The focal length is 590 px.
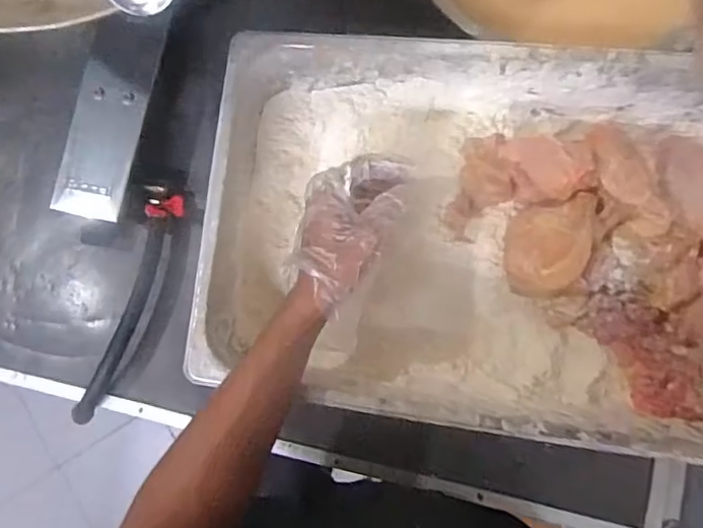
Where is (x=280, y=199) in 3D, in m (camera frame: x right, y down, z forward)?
(-0.077, -0.069, 0.624)

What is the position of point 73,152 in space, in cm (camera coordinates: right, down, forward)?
(-31.2, -12.5, 62.5)

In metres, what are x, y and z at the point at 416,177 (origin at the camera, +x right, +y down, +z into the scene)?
(0.061, -0.086, 0.591)

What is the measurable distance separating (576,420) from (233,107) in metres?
0.41

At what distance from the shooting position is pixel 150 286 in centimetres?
64.8

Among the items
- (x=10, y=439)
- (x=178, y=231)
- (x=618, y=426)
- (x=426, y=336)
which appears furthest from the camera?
(x=10, y=439)

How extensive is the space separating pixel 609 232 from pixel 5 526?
1719 millimetres

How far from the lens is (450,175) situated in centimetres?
59.1

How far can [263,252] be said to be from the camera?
2.037 ft

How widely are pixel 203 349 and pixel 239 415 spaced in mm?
89

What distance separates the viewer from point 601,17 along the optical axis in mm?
601

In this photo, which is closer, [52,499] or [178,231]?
[178,231]

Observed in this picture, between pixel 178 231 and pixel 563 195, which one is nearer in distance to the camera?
pixel 563 195

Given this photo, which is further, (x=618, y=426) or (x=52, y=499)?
(x=52, y=499)

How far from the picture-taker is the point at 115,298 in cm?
66.7

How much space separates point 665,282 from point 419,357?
228mm

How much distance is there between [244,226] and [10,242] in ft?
1.01

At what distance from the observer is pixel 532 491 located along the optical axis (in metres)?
0.65

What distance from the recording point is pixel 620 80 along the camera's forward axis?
0.55 meters

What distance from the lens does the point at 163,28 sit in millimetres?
617

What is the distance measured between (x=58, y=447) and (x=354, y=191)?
1324 millimetres

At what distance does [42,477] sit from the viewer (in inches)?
59.04

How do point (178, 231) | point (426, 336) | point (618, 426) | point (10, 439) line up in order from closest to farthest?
1. point (618, 426)
2. point (426, 336)
3. point (178, 231)
4. point (10, 439)
